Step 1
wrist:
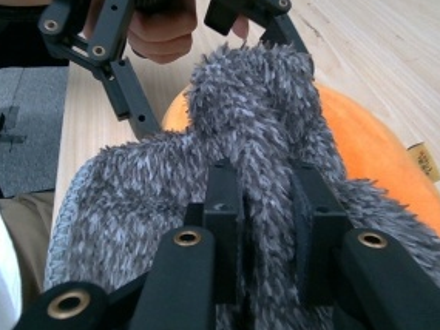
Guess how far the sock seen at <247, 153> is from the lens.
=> About 0.092 m.
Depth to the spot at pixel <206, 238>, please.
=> About 0.067 m.
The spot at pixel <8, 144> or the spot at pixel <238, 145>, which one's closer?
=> The spot at pixel <238, 145>.
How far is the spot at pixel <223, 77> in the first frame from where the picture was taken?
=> About 0.108 m.
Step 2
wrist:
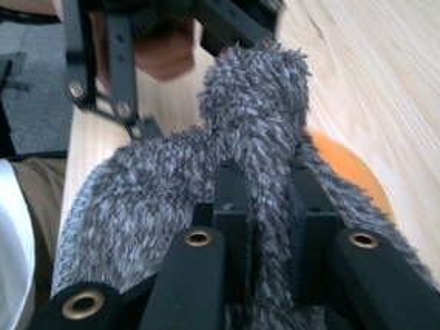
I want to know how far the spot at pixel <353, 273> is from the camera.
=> About 0.060 m.
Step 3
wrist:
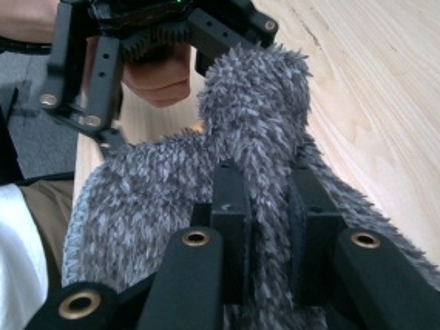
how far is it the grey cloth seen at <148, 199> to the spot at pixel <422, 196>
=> About 0.237 m.
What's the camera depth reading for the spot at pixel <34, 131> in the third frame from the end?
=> About 1.266 m.
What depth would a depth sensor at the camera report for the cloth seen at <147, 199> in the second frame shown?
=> About 0.095 m.
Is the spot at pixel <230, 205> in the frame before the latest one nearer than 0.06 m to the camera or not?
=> No.
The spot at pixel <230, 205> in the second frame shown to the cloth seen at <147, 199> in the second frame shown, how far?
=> About 0.030 m.
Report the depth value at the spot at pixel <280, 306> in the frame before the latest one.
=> About 0.077 m.
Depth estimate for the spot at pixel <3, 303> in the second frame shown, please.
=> About 0.267 m.
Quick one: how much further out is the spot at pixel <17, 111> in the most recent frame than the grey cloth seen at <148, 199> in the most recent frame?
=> About 1.193 m.
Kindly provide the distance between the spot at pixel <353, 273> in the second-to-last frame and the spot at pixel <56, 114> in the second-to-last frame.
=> About 1.279 m.
